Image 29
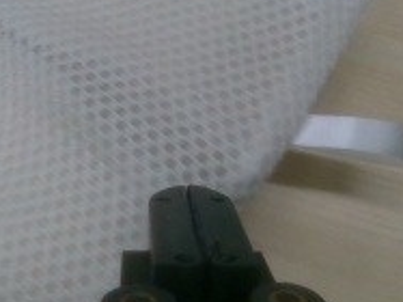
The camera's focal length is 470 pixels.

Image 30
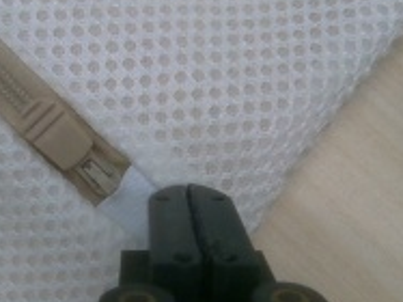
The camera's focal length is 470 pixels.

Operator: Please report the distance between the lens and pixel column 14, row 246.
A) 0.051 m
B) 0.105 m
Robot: B
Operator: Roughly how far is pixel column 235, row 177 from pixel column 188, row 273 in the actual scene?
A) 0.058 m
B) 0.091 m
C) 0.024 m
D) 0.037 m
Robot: D
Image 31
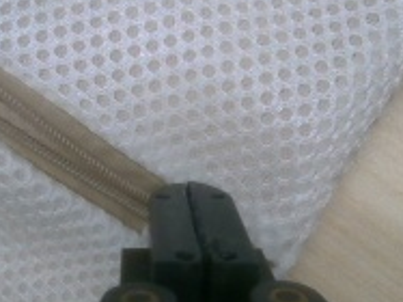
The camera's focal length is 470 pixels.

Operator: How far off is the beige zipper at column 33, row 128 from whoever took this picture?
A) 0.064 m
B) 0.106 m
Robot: B
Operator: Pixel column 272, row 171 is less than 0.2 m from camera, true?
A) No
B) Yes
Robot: B
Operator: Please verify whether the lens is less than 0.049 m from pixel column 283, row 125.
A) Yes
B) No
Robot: B
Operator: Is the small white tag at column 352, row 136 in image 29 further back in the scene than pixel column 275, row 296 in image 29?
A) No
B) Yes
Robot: B
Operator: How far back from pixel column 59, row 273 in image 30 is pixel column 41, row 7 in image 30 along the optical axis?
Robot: 0.022 m
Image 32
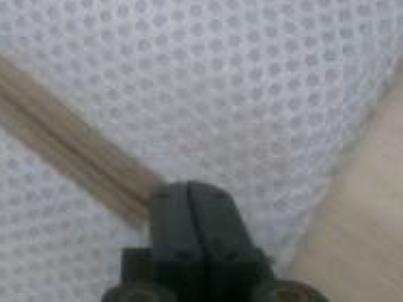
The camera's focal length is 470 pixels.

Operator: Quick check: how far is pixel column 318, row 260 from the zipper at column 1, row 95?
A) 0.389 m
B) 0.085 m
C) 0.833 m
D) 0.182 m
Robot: B
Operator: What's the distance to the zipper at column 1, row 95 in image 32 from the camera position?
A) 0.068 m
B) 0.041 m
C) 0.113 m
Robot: C
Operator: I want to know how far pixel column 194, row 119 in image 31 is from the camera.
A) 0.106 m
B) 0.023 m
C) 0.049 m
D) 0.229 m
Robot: A
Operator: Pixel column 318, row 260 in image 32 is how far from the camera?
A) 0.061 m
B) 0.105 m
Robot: B
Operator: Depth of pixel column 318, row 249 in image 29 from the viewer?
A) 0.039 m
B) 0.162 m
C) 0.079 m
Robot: B
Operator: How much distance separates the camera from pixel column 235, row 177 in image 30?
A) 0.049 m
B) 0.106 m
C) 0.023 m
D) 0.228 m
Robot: B
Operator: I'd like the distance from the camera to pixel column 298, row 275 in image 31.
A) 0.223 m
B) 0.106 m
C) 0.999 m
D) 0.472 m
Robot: B
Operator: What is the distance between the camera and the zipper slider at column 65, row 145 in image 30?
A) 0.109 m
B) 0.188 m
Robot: A
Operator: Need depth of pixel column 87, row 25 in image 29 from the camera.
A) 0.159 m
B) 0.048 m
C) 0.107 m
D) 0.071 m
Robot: A
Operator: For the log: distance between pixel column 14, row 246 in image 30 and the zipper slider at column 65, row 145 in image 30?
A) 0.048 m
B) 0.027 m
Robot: B
